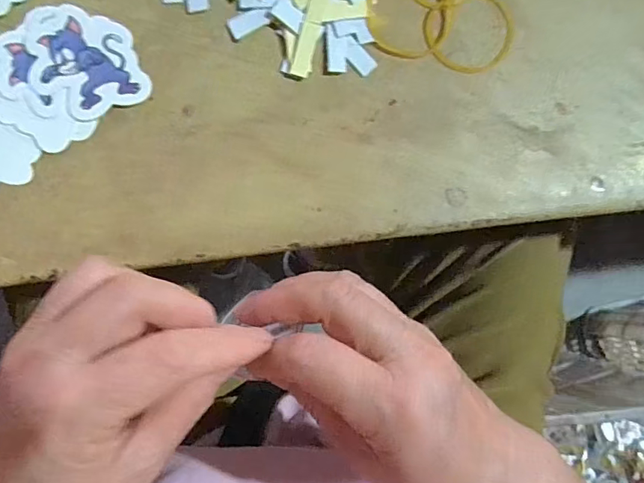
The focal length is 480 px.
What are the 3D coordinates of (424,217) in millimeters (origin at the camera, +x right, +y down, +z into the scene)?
(57, -13, 279)

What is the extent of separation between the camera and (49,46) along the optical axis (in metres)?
0.24

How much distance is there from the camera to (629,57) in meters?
0.30

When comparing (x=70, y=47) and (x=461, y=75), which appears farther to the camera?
(x=461, y=75)

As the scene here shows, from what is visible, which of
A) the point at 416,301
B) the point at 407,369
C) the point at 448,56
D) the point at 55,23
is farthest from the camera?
the point at 416,301

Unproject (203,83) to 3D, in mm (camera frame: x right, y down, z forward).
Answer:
(-65, -86, 264)

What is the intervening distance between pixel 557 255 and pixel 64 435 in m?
0.40

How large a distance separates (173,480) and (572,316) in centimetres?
104.3

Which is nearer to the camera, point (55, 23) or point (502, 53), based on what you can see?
point (55, 23)

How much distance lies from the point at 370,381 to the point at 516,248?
272mm

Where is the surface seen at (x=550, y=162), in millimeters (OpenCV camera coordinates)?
(129, -44, 292)

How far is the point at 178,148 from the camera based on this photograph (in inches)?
10.11

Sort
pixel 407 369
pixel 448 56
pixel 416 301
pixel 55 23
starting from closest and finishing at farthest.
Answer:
pixel 407 369 < pixel 55 23 < pixel 448 56 < pixel 416 301

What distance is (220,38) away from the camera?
26.6cm

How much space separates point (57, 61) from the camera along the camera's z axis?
246mm

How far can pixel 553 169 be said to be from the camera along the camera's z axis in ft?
0.96

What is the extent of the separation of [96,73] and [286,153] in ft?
0.36

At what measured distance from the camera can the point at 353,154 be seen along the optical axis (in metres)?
0.27

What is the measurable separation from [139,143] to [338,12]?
129 millimetres

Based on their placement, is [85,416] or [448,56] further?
[448,56]

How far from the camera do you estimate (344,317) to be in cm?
19.4

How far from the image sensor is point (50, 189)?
24.5cm

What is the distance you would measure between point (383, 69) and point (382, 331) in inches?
6.20
